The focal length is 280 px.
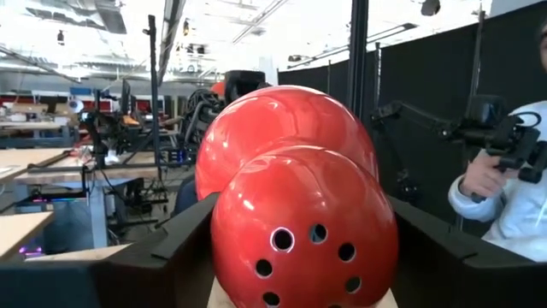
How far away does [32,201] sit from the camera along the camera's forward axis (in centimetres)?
173.5

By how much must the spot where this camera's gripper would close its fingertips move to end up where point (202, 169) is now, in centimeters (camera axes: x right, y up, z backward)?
(-4.1, 1.3, -0.6)

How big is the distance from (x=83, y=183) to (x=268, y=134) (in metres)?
1.85

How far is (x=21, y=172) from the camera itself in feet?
5.21

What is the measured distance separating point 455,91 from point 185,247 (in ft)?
7.97

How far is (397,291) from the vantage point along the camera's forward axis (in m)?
0.09

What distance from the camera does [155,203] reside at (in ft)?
9.19

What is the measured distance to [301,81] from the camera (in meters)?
3.45

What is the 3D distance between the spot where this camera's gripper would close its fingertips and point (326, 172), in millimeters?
38

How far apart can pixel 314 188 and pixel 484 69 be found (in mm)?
2407

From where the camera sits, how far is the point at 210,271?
0.276 ft

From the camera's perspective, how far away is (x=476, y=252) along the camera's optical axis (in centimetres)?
6.1

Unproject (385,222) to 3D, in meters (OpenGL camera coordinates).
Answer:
(0.029, -0.017, -0.073)

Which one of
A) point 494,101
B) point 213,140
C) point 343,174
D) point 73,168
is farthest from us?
point 73,168

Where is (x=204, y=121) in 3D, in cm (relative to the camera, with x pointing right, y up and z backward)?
(-8.8, 4.2, -34.4)

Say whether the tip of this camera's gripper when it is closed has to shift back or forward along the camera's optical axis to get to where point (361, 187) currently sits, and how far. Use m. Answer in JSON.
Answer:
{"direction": "back", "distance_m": 0.035}

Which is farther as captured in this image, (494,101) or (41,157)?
(41,157)

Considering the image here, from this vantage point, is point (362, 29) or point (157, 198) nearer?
point (362, 29)

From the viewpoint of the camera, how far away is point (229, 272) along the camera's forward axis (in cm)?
7.2

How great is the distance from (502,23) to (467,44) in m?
0.21

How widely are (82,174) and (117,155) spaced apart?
387 millimetres

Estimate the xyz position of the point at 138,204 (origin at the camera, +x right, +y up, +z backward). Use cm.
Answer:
(-130.5, -46.5, -262.1)

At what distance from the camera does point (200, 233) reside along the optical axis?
76 millimetres

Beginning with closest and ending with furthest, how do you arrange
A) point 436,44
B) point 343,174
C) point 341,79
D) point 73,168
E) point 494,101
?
point 343,174 → point 494,101 → point 73,168 → point 436,44 → point 341,79

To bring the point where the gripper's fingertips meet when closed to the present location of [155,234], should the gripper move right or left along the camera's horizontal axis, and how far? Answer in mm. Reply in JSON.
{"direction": "left", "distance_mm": 40}

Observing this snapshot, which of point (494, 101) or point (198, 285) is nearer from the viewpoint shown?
point (198, 285)
